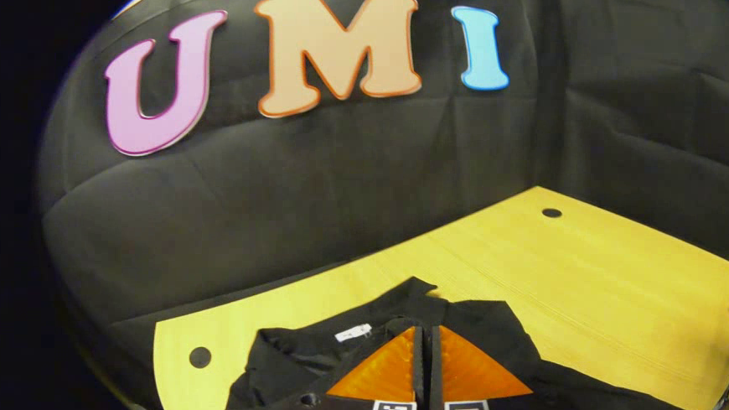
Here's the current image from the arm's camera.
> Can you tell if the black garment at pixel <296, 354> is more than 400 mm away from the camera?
no
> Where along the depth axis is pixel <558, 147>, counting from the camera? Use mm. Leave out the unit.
617
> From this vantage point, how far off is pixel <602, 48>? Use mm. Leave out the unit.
391
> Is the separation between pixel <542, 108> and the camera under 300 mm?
no
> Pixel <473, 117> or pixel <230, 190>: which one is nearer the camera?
pixel <230, 190>
